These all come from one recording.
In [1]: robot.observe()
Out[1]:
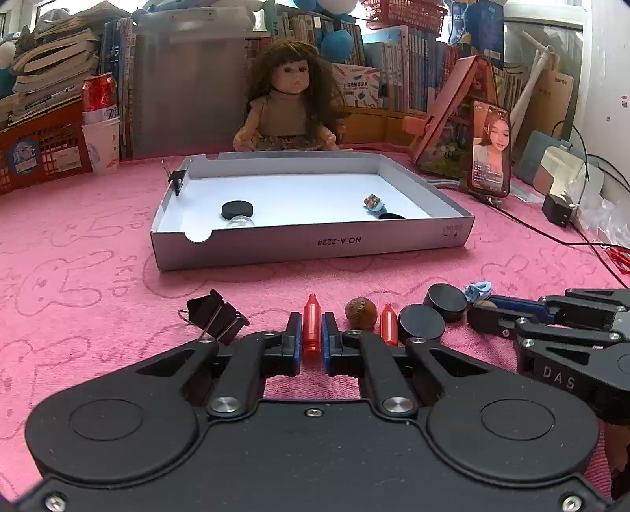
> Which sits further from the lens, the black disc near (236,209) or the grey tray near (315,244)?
The black disc
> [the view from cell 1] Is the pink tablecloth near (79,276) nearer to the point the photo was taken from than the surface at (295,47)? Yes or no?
Yes
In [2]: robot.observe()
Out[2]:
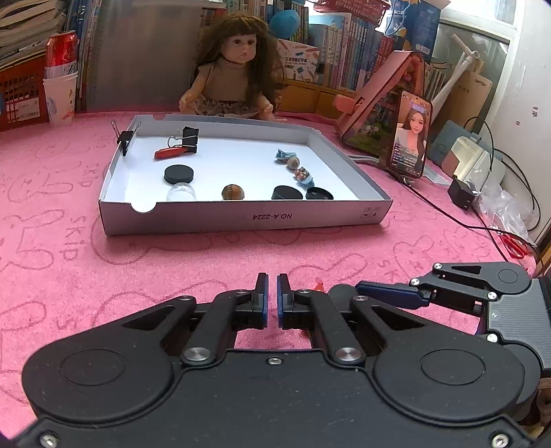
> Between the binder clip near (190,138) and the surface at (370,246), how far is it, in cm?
Approximately 26.0 cm
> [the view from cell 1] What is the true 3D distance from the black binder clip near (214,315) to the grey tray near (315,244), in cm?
Approximately 11.0 cm
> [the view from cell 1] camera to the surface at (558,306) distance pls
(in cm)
Approximately 15.3 cm
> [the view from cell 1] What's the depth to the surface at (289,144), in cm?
Approximately 51.3 cm
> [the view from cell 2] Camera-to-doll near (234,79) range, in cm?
Approximately 44.6 cm
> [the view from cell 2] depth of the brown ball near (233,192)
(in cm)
Approximately 25.2 cm
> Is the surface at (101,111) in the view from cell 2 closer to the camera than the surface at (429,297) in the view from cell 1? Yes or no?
No
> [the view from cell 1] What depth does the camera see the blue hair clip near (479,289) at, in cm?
Approximately 20.9 cm
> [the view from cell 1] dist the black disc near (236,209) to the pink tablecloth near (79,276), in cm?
Approximately 17.4 cm
